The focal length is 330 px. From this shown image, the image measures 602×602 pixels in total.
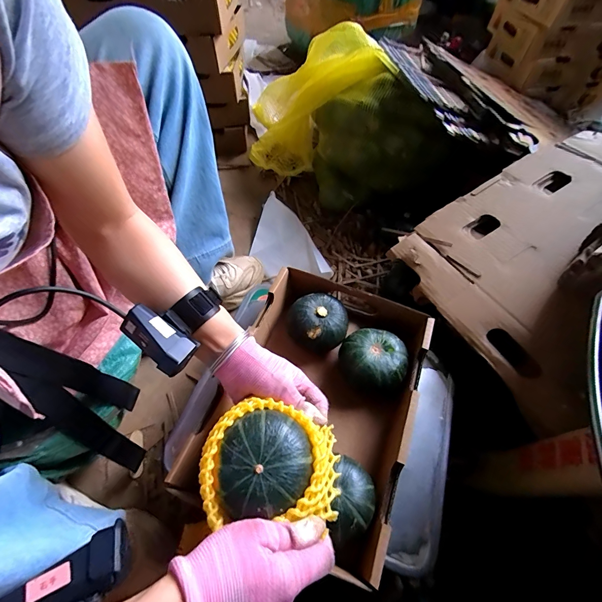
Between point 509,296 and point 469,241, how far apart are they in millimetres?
106

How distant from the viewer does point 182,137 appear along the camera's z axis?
42.6 centimetres

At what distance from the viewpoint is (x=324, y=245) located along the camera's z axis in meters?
0.718

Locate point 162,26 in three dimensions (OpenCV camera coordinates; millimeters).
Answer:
(-161, -319, 379)

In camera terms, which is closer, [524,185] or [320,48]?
[524,185]

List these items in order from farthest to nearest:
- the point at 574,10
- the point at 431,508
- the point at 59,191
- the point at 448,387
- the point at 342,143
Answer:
1. the point at 574,10
2. the point at 342,143
3. the point at 448,387
4. the point at 431,508
5. the point at 59,191

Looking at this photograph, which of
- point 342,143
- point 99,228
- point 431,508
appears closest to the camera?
point 99,228

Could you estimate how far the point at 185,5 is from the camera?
593 millimetres

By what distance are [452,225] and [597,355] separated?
31.6 cm

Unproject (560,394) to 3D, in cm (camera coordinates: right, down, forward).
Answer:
(30.7, 11.0, 38.6)

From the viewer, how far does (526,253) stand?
18.85 inches

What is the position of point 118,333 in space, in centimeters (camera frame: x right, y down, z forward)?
(-26.0, 4.7, 46.6)

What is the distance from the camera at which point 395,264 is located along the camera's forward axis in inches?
26.20

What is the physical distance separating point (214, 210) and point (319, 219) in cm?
31.0

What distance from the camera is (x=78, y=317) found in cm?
40.6

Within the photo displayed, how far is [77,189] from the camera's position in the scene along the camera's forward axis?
0.873ft

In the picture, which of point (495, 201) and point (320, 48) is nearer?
point (495, 201)

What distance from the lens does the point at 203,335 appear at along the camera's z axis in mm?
344

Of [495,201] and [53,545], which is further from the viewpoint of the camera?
[495,201]

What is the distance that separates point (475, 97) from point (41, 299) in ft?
2.383

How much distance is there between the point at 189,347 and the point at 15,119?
0.206m

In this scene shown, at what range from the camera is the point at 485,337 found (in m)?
0.441

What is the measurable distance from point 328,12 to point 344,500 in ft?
3.784
